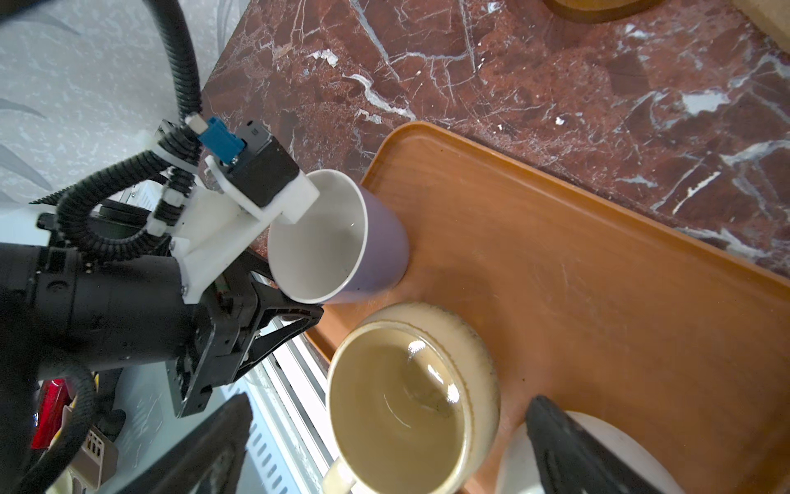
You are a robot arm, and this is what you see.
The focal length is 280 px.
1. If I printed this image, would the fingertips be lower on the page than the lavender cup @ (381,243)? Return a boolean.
True
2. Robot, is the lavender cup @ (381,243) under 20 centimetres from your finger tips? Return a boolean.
True
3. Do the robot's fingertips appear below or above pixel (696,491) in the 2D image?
Above
